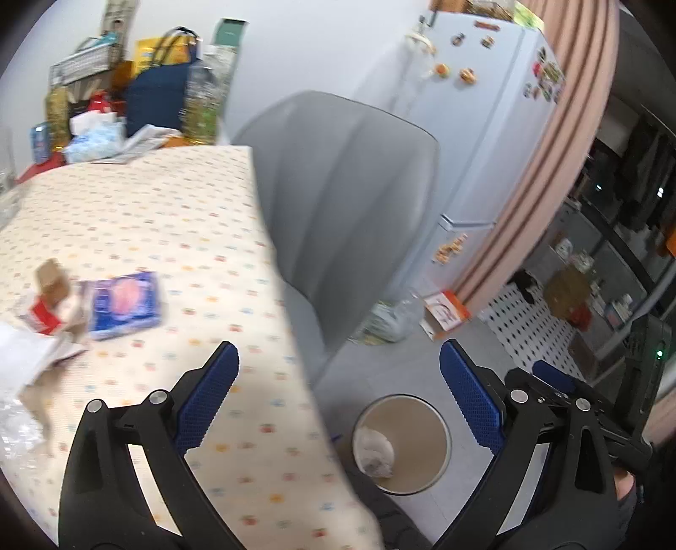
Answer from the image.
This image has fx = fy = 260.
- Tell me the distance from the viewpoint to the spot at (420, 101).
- 85.5 centimetres
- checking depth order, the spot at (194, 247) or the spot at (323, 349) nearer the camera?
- The spot at (194, 247)
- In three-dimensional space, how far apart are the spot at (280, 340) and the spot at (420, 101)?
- 105.9 centimetres
